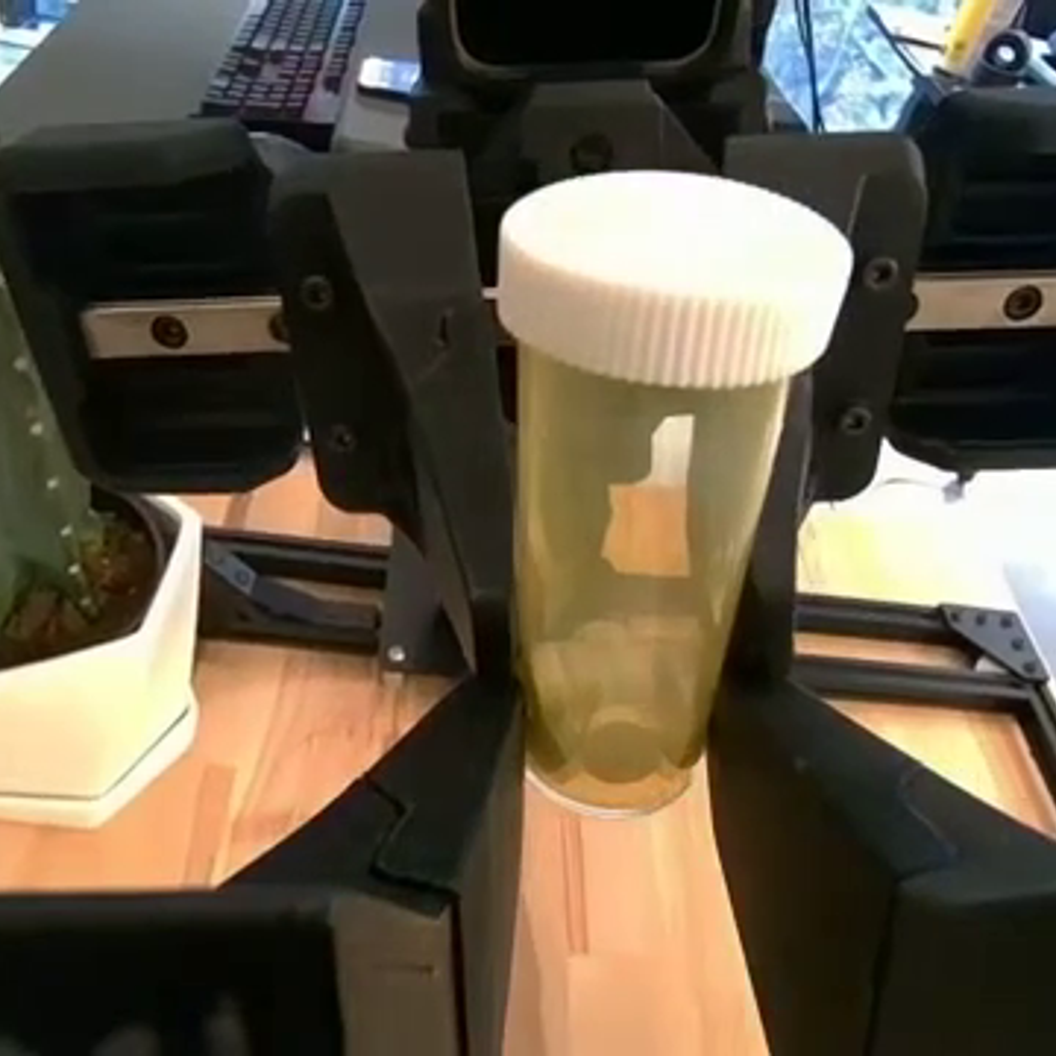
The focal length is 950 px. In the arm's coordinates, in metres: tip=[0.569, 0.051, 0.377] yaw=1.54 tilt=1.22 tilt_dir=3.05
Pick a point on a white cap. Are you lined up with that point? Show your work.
White cap: pixel (670, 268)
Going straight down, the gripper lands at: (619, 690)
Offset right in the image ≈ -0.009 m, ignoring height (the point only appears right of the landing spot because of the viewpoint)
Offset up in the image ≈ -0.006 m, ignoring height (the point only appears above the landing spot because of the viewpoint)
Image right, in the arm's axes = (cos(yaw), sin(yaw)) = (cos(1.54), sin(1.54)) = (0.031, 1.000)
Image up, in the arm's axes = (-sin(yaw), cos(yaw)) = (-1.000, 0.031)
Move = offset right * image right + offset up * image up = -0.009 * (0.031, 1.000) + (-0.006) * (-1.000, 0.031) = (0.006, -0.009) m
Target = tip + move = (0.569, 0.051) + (0.006, -0.009) = (0.575, 0.042) m
Length of the move = sqrt(0.006^2 + (-0.009)^2) = 0.011 m
Lined up (within 0.02 m)? 0.011 < 0.02, so yes
